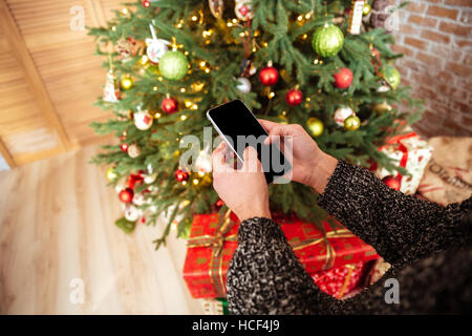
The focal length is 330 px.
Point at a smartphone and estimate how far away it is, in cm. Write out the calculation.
Location: (248, 135)
Edges: (217, 106), (285, 180)
Apparent size = sqrt((285 - 217)**2 + (180 - 106)**2) = 100 px
True size ~ 15.7 cm
Distance from the camera = focal length * true size / apparent size = 330 * 15.7 / 100 = 51.8 cm
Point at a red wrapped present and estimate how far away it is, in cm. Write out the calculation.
Location: (297, 232)
Edges: (186, 257), (368, 245)
Apparent size = sqrt((368 - 186)**2 + (257 - 245)**2) = 182 px
True size ~ 42.9 cm
Distance from the camera = focal length * true size / apparent size = 330 * 42.9 / 182 = 77.8 cm
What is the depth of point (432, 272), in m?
0.274
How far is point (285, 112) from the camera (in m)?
0.728
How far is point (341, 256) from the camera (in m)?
0.765
